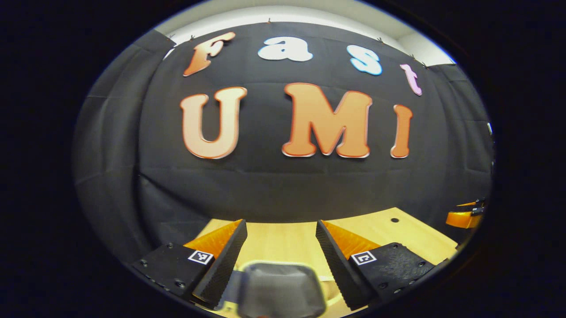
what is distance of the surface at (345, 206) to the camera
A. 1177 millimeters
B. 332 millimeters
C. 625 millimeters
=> C
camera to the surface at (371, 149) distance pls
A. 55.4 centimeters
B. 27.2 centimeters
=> A
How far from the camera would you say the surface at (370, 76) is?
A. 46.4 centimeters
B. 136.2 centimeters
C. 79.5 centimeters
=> A
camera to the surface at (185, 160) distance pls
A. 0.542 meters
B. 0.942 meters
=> A
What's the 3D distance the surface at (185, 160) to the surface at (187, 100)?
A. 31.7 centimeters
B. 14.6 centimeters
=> A
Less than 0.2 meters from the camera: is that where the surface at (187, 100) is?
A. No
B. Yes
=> A
